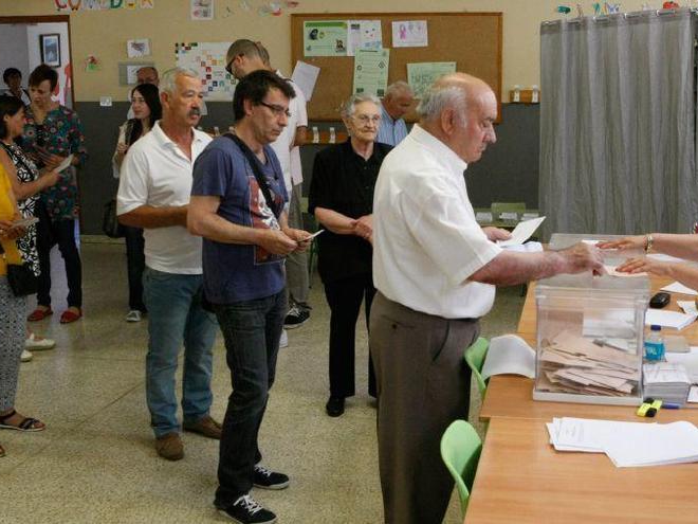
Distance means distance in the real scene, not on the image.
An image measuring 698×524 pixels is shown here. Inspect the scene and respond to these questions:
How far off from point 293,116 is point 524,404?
3970 millimetres

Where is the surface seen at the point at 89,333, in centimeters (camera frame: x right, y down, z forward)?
(-171, 47, 622)

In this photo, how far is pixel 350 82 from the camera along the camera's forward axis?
8332mm

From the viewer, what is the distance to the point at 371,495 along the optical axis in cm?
370

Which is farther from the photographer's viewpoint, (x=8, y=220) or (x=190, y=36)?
(x=190, y=36)

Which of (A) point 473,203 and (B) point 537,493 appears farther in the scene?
(A) point 473,203

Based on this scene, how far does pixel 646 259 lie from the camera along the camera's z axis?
305 cm

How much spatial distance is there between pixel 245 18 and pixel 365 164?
15.1 ft

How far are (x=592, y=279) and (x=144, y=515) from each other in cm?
192

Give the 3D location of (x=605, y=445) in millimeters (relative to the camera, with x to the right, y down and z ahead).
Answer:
(625, 446, 2257)

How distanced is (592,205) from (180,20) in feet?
16.2

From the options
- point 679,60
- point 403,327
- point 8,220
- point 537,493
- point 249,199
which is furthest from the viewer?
point 679,60

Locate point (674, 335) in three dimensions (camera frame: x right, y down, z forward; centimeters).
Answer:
(114, 26, 324)

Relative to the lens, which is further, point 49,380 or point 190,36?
point 190,36

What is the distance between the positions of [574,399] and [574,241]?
1.64m

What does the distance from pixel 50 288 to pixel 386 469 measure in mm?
4754

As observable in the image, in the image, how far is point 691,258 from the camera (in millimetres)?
3482

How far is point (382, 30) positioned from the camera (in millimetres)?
8214

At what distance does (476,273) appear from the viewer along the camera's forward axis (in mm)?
2519

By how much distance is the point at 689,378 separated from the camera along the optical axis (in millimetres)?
2656

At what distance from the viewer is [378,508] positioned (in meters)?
3.59

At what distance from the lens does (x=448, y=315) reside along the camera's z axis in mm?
2699

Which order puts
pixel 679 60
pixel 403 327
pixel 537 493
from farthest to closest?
pixel 679 60 > pixel 403 327 > pixel 537 493
